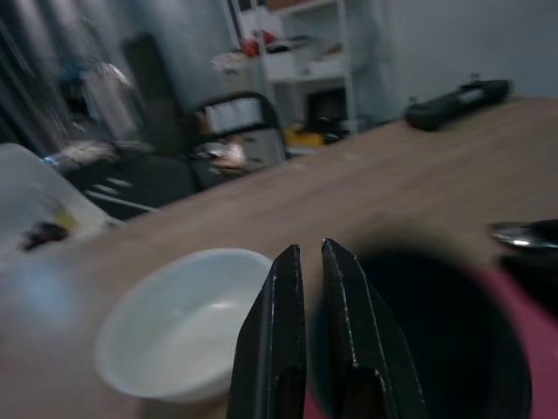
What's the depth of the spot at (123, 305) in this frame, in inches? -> 12.5
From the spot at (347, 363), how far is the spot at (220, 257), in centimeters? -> 29.1
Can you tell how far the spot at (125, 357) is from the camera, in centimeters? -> 28.3
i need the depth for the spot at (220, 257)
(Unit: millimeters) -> 347
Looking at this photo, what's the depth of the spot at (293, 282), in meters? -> 0.086
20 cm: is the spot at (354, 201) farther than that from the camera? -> Yes.
